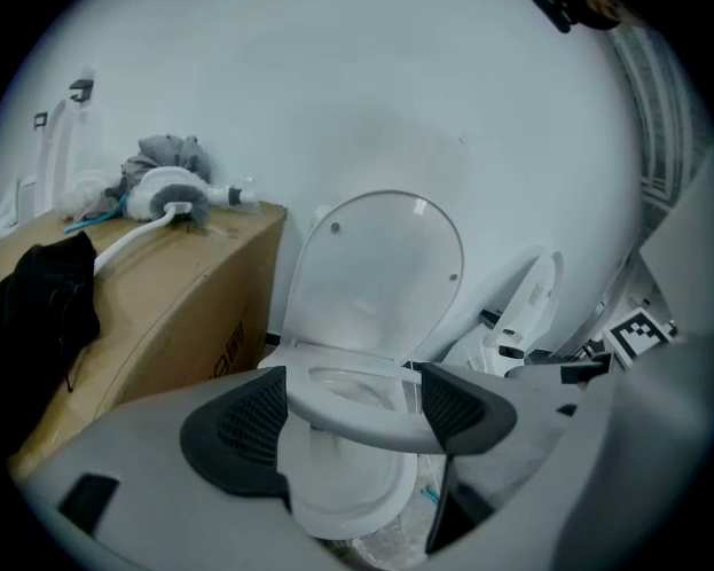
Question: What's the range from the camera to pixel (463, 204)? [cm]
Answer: 47.8

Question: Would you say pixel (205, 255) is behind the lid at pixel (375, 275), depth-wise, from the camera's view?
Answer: No.

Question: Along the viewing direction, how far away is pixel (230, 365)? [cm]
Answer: 32.6

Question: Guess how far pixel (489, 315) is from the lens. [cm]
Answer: 75.3

